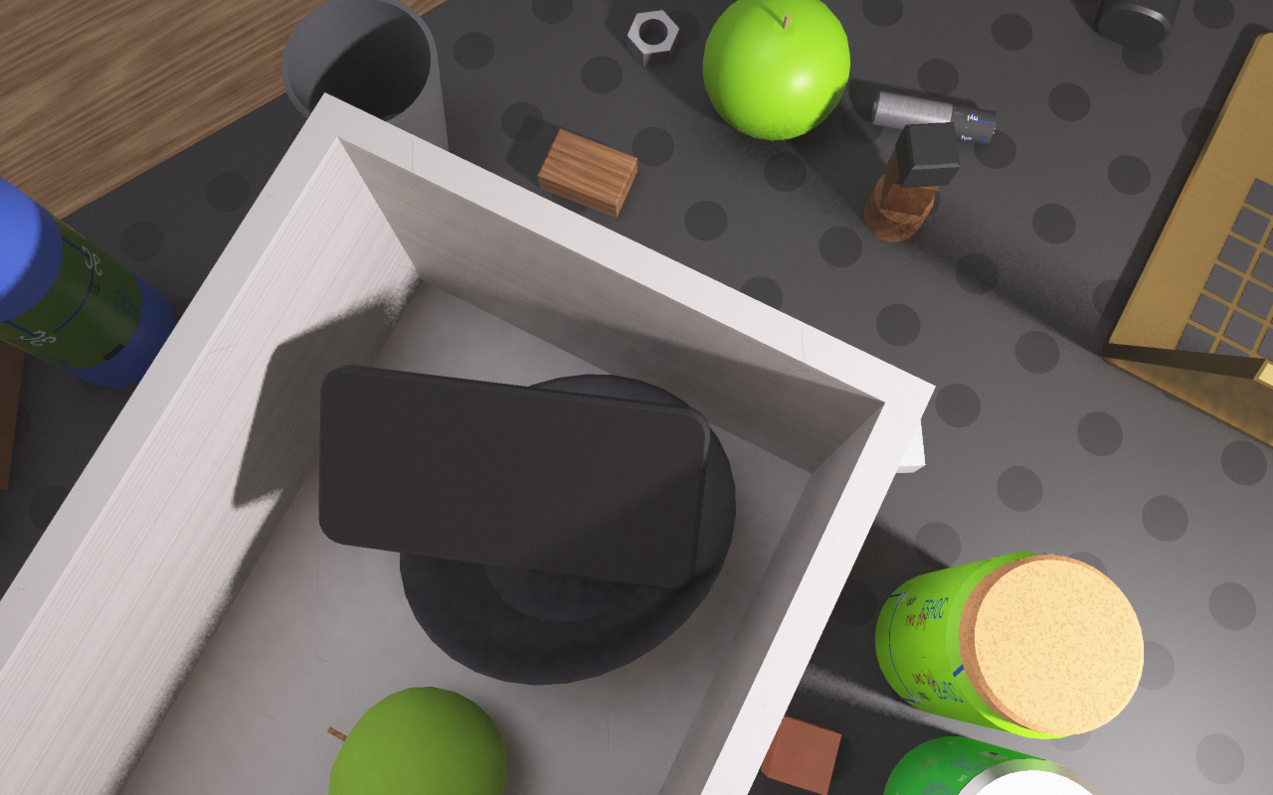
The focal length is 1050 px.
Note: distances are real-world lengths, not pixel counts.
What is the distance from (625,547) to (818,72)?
0.875 ft

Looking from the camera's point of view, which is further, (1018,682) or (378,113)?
(378,113)

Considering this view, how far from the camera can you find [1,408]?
0.543 metres

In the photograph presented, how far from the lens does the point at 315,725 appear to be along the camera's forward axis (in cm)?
51.9

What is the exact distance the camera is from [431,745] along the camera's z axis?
445mm

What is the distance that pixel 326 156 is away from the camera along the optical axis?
40.8 centimetres

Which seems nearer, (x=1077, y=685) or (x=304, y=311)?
(x=1077, y=685)

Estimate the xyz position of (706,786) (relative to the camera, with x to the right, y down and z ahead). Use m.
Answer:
(0.024, 0.131, 0.354)

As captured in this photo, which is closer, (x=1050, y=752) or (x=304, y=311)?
(x=304, y=311)

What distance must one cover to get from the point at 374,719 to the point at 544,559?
0.358 ft

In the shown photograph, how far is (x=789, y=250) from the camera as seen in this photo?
0.578m

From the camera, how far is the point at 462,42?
0.607m

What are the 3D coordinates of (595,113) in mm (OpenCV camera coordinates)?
(-23, -161, 597)

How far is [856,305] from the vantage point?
571 mm

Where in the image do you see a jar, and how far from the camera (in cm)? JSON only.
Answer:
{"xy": [1013, 645], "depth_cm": 38.4}

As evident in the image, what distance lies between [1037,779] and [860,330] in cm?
24.5

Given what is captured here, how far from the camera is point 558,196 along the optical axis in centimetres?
58.5

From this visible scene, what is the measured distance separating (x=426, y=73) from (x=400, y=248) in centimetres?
9.6

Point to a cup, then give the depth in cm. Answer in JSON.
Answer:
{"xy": [368, 65], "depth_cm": 55.1}
